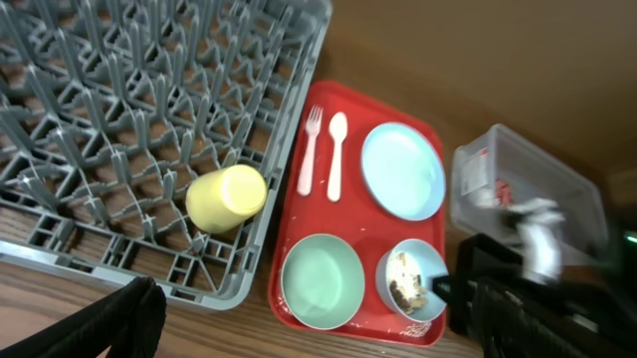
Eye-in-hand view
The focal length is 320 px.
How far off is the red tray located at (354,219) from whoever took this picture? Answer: 514 mm
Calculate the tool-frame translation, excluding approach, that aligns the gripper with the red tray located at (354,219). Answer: 57 mm to the right, 211 mm down
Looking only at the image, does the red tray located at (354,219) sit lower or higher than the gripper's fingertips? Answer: higher
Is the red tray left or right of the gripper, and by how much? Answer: 57 mm to the right
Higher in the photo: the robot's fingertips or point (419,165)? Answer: point (419,165)
